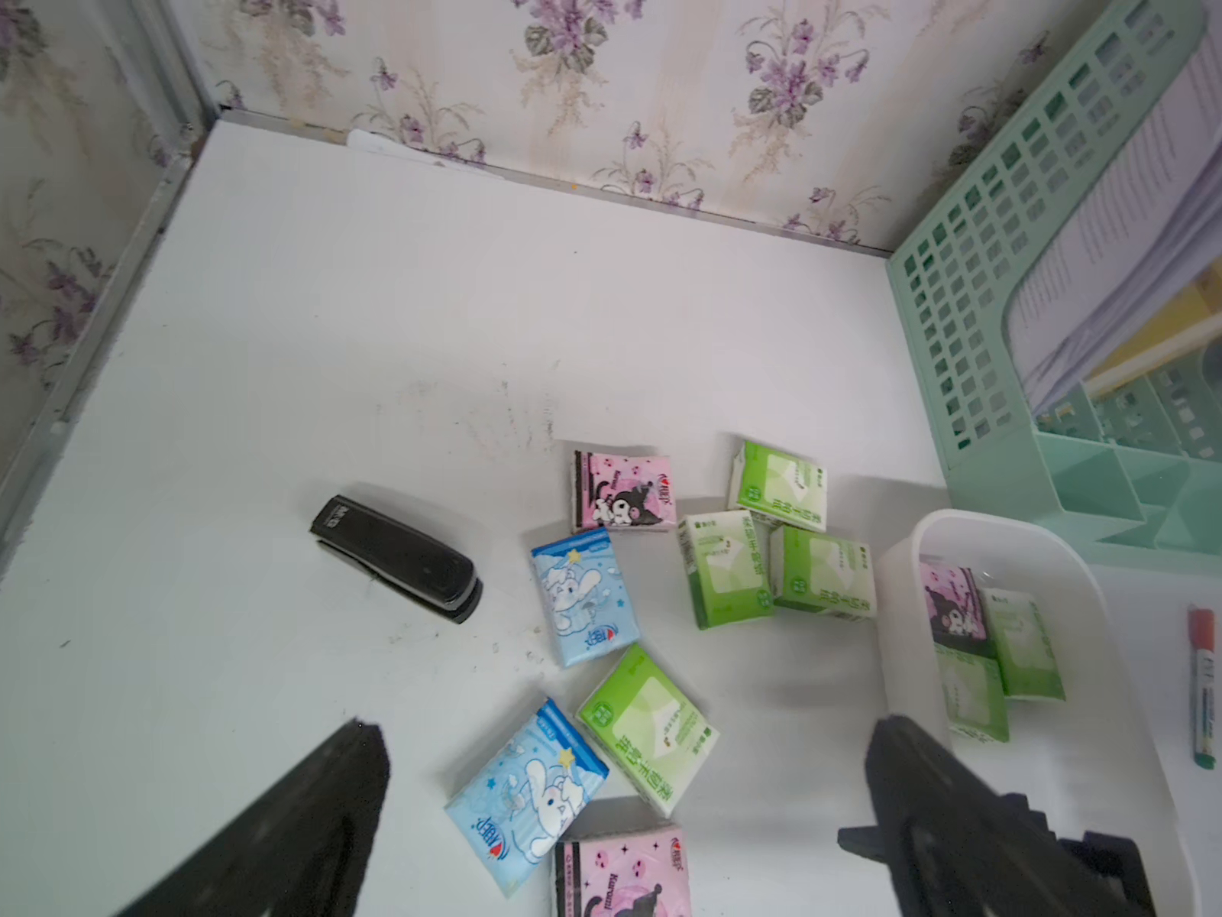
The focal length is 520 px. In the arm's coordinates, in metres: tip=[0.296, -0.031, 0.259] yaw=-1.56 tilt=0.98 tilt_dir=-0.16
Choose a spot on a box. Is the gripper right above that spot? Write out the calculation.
Box: pixel (636, 714)
Spot straight below the gripper: (531, 744)
Gap right in the picture ≈ 0.061 m
Gap up in the picture ≈ 0.015 m
Picture right, in the arm's axes = (cos(yaw), sin(yaw)) = (cos(-1.56), sin(-1.56)) = (0.011, -1.000)
Picture up, in the arm's axes = (-sin(yaw), cos(yaw)) = (1.000, 0.011)
Move = gap right · picture right + gap up · picture up = 0.061 · (0.011, -1.000) + 0.015 · (1.000, 0.011) = (0.016, -0.061) m
Target = tip + move = (0.296, -0.031) + (0.016, -0.061) = (0.312, -0.092) m
Distance to move = √(0.016² + (-0.061)²) = 0.063 m
Lined up (within 0.02 m)? 0.063 ≥ 0.02, so no
